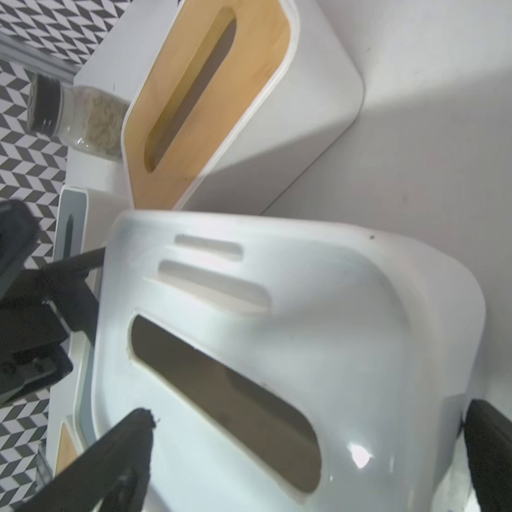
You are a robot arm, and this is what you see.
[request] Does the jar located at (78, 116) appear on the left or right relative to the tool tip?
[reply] left
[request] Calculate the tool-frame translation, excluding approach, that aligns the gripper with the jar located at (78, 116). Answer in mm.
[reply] left by 170, then up by 65
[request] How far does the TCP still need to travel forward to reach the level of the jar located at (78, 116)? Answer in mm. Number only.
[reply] 199
